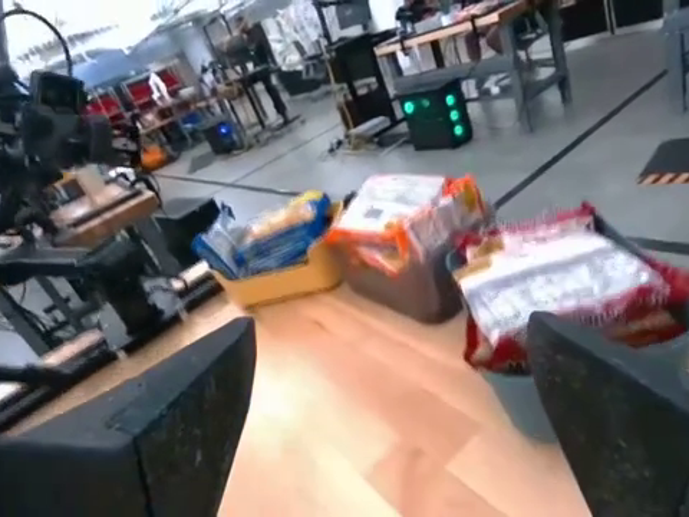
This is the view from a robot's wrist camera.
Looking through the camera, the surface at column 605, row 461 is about 8.1 cm away.
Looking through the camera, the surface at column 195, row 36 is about 467.2 cm away.
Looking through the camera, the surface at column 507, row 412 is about 35.1 cm away.
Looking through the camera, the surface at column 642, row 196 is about 205.2 cm away.
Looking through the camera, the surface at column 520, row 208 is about 235.0 cm away.
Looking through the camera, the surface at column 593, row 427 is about 8.4 cm away.
